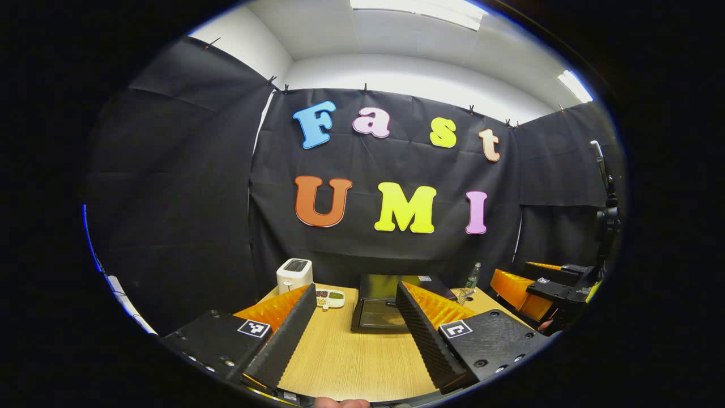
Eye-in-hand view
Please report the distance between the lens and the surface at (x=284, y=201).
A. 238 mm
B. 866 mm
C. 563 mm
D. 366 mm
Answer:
B
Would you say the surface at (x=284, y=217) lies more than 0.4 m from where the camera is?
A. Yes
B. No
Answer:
A
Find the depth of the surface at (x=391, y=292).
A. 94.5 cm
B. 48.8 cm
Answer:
B
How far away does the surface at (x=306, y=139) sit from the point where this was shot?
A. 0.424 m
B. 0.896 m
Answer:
B
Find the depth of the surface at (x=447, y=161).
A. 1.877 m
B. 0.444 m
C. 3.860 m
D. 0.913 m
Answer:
D
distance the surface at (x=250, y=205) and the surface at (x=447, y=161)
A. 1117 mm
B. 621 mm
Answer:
A
